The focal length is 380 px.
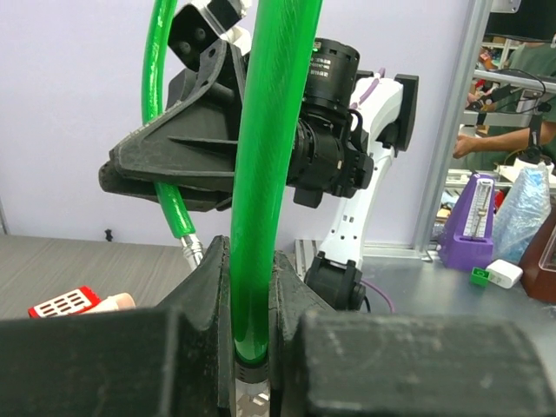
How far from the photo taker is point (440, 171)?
2.674 feet

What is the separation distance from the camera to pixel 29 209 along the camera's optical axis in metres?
0.88

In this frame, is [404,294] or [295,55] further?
[404,294]

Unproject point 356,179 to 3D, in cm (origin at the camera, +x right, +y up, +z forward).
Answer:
(7.4, 2.8, 36.0)

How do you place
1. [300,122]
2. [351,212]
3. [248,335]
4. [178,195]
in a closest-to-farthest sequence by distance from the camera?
[248,335] → [178,195] → [300,122] → [351,212]

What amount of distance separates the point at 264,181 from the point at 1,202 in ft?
3.35

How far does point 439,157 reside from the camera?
80.2cm

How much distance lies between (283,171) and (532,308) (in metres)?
0.83

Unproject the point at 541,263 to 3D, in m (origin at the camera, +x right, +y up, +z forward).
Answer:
(0.510, -0.107, 0.739)

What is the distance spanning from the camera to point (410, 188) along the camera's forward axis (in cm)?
84.7

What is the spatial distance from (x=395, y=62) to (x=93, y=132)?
643 mm

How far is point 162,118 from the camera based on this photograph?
0.641 ft

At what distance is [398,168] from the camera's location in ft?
2.71

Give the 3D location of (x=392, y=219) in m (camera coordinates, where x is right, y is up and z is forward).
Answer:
(0.265, -0.025, 0.882)

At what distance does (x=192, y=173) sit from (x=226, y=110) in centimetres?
5.8

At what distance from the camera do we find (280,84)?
8.3 centimetres

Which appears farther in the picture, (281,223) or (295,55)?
(281,223)

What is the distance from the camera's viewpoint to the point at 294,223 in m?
0.90

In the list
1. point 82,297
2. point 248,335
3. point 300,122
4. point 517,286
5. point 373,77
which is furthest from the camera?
point 517,286

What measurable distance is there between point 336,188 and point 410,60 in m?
0.50

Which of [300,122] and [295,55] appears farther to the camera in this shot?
[300,122]

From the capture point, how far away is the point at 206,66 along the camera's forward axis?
0.787 ft
